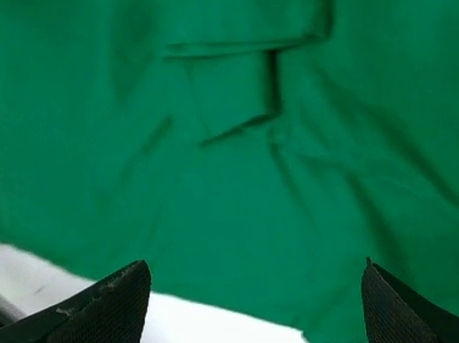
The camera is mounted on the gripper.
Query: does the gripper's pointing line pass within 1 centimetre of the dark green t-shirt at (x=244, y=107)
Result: No.
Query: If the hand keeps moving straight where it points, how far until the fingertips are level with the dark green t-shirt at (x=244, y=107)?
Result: Roughly 11.6 centimetres.
